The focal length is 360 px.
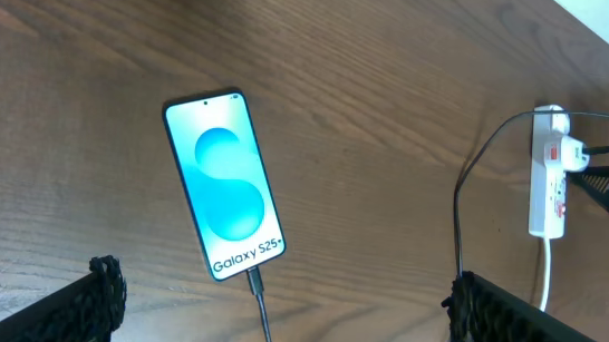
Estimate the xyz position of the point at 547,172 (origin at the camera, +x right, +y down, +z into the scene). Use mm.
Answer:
(364, 1, 557)

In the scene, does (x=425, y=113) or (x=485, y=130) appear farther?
(x=485, y=130)

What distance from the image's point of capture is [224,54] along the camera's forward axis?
32.8cm

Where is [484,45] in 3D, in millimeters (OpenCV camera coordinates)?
(260, -183, 531)

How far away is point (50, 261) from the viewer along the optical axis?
0.829ft

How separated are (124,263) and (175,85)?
0.152 m

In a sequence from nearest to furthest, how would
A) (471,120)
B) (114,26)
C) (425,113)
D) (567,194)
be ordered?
(114,26) < (425,113) < (471,120) < (567,194)

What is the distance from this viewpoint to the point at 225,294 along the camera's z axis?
0.319 metres

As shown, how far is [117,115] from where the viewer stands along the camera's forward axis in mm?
279

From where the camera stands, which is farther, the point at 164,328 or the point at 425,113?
the point at 425,113

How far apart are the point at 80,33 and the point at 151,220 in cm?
15.5

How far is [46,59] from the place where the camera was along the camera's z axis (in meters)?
0.256

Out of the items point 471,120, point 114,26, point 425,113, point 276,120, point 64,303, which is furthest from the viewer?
point 471,120

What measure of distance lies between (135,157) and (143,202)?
0.120ft

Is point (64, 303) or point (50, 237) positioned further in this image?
point (50, 237)

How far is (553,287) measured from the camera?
596 millimetres

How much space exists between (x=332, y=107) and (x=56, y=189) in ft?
0.863

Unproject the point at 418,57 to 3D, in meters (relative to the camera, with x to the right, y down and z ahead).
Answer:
(0.143, -0.143, 0.460)

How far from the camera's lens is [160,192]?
294 mm

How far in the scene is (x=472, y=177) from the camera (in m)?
0.502

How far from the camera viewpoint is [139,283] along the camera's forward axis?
0.283 metres

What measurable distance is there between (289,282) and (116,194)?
0.580ft

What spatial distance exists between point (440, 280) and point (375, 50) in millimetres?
292
